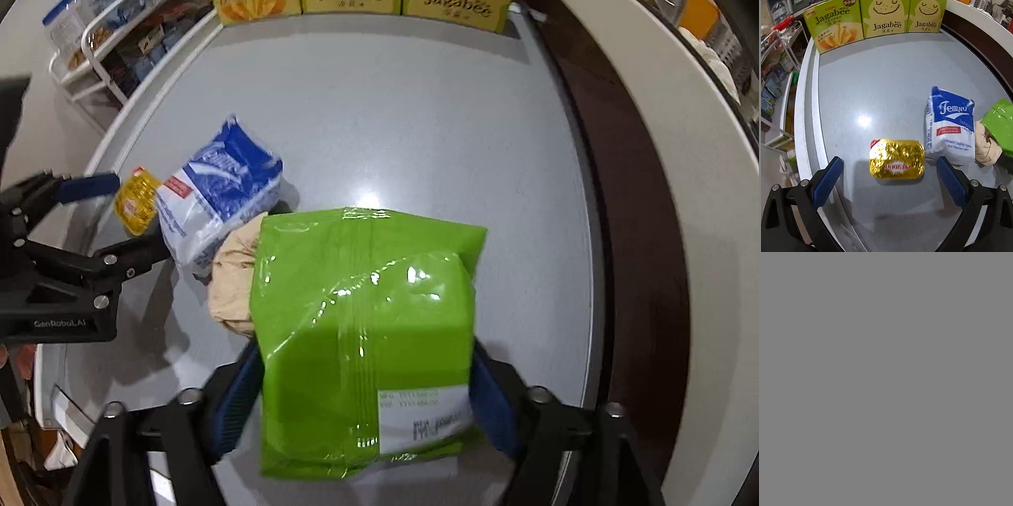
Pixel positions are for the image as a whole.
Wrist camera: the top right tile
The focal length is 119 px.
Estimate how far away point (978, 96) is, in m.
0.15
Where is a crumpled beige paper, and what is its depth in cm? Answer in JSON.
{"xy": [985, 147], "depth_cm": 9.6}
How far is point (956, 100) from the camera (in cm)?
10.9
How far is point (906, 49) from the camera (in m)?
0.19
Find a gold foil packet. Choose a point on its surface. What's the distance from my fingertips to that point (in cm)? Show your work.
Where the fingertips would meet: pixel (888, 157), depth ≈ 13.1 cm
Gold foil packet: pixel (897, 159), depth ≈ 9.9 cm
Ahead = object depth - fingertip depth = 9.9 - 13.1 = -3.2 cm
Right of the fingertips ≈ 0.7 cm
Down from the fingertips ≈ -0.7 cm
Total distance = √(ahead² + right² + down²) = √((-3.2)² + 0.7² + (-0.7)²) = 3.3 cm
